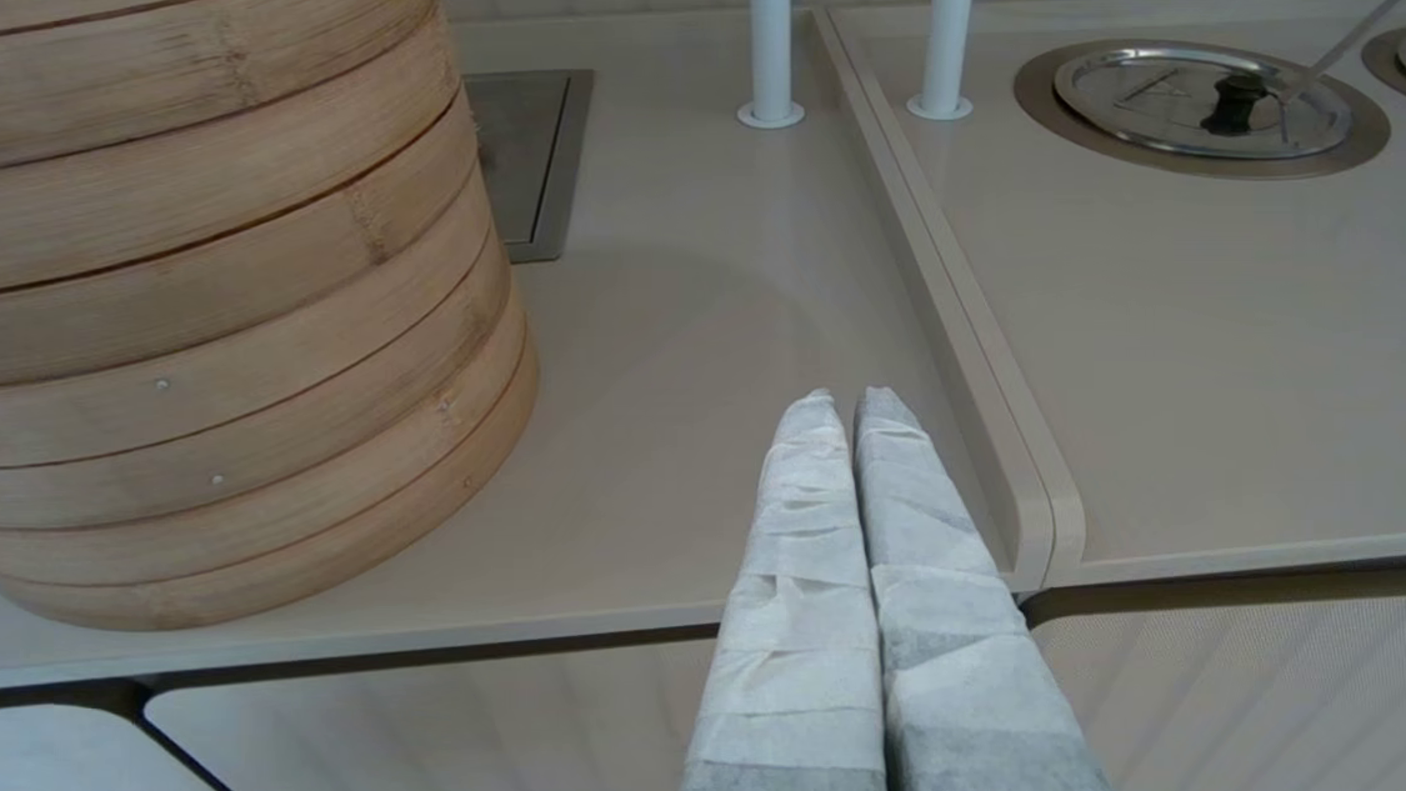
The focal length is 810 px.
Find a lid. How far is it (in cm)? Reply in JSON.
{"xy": [1181, 96], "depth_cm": 57.8}
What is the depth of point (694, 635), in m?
0.311
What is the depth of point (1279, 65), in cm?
60.4
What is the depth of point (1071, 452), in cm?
34.5
